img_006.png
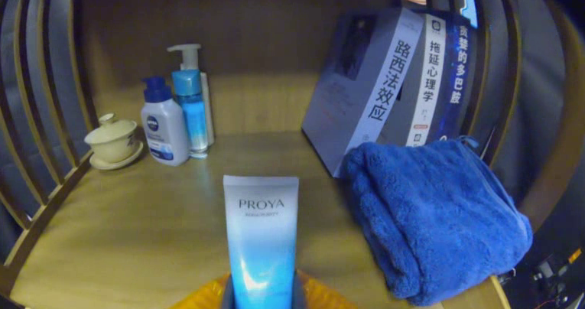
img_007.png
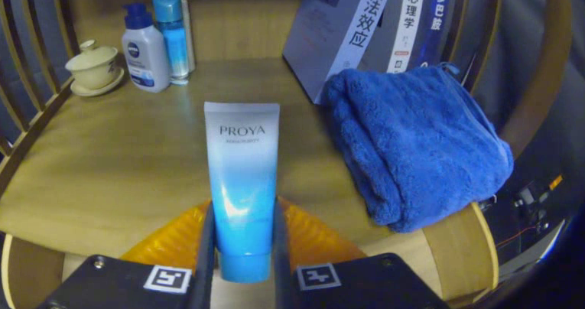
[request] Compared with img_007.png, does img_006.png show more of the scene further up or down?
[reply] Up
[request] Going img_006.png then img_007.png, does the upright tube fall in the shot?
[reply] No
